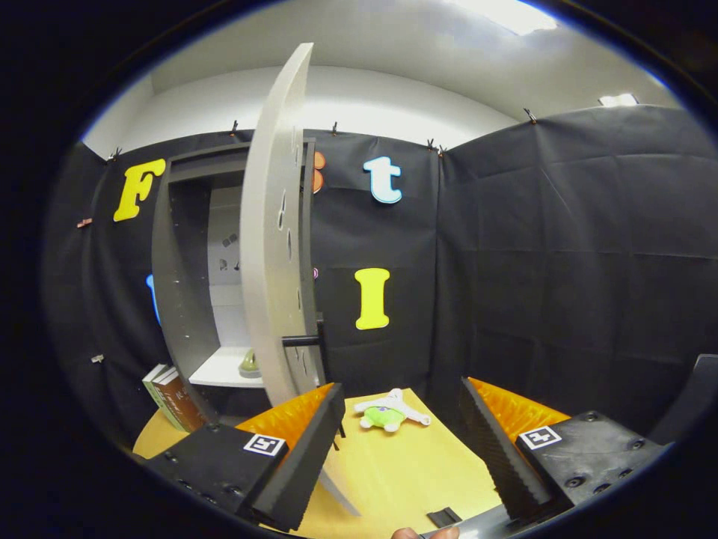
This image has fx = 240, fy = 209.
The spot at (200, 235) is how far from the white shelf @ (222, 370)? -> 468 millimeters
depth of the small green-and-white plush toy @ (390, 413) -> 667 millimeters
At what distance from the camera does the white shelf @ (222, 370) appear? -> 535 millimeters
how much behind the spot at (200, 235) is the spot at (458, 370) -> 398 millimeters
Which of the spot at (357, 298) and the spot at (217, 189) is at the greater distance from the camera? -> the spot at (357, 298)
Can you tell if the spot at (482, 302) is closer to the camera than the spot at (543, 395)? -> no
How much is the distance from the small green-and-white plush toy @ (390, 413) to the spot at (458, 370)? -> 567 millimeters
